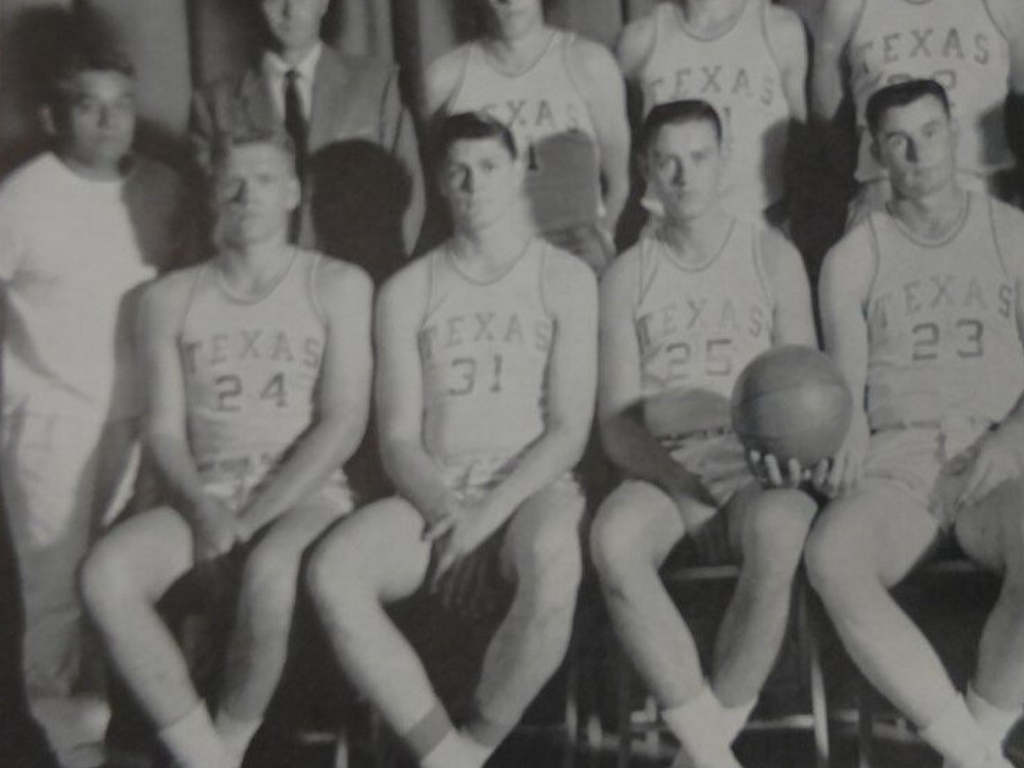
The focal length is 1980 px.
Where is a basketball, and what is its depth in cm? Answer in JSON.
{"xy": [793, 406], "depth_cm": 378.4}
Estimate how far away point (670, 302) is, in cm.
394.1
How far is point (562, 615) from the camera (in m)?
3.827
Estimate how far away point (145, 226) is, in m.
4.012
